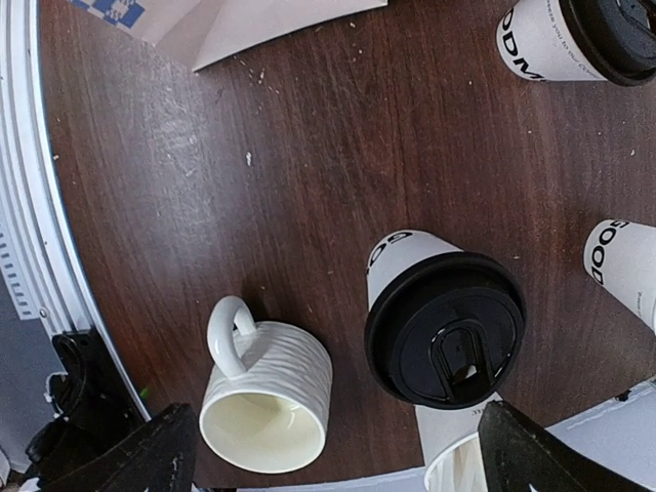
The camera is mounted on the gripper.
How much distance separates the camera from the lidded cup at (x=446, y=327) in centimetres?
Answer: 14.9 centimetres
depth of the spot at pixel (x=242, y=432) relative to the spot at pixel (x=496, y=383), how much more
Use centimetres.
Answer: 8.8 centimetres
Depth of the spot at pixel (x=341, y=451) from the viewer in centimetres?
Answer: 33.1 centimetres
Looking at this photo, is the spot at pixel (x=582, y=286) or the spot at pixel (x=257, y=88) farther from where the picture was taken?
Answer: the spot at pixel (x=582, y=286)
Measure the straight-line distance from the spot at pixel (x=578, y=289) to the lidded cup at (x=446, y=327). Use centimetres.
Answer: 23.6 centimetres
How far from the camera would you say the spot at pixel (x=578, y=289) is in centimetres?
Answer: 28.5 centimetres
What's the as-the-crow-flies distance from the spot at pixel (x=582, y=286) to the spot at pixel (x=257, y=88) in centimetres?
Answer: 34.5 centimetres
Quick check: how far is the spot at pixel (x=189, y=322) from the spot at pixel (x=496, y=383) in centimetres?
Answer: 24.4 centimetres
